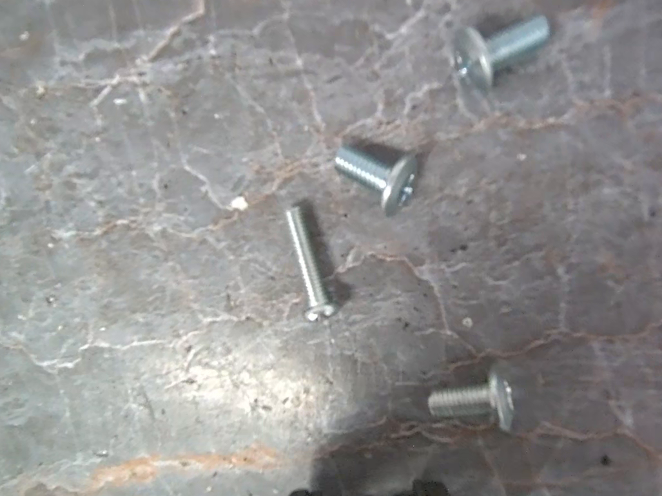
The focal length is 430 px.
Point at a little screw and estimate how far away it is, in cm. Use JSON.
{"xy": [322, 308], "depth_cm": 9.0}
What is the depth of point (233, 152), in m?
0.094
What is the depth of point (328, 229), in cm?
9.3
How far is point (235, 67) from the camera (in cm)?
9.1
